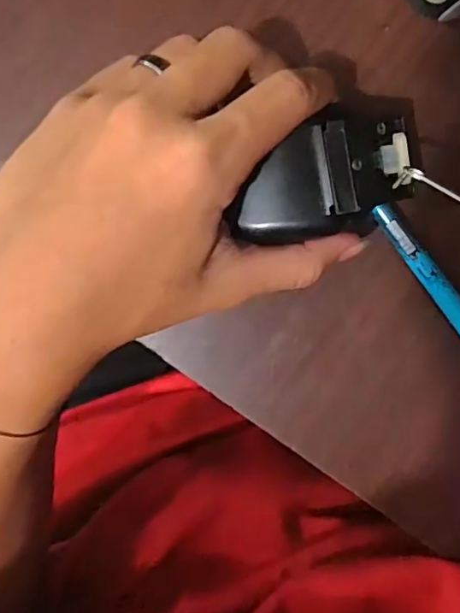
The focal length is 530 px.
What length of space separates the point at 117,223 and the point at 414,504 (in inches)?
7.60

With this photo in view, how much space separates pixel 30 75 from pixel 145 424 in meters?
0.203

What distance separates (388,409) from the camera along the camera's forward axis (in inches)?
9.91

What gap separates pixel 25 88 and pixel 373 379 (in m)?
0.198

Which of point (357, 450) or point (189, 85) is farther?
point (357, 450)

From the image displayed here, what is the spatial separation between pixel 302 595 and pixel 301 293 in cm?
13.9

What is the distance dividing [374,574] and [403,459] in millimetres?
57

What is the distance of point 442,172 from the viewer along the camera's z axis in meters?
0.227

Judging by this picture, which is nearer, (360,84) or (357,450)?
(360,84)

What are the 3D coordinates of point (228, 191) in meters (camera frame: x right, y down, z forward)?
(0.000, -0.037, 0.166)

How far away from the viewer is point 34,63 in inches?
8.79

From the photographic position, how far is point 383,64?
220 mm

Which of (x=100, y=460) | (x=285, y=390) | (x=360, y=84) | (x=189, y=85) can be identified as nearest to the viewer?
(x=189, y=85)

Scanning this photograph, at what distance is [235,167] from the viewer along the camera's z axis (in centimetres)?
16.3

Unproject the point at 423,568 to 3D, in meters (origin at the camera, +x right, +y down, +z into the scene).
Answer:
(0.093, 0.119, 0.265)

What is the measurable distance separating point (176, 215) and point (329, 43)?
120 millimetres

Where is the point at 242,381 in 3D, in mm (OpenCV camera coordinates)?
(8, 31, 251)

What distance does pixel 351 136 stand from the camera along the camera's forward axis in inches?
7.15

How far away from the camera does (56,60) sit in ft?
0.732

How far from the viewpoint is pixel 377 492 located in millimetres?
258

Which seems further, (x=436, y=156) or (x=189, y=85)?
(x=436, y=156)

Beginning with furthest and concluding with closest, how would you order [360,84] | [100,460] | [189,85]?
[100,460]
[360,84]
[189,85]

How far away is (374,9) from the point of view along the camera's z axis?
21.3 centimetres
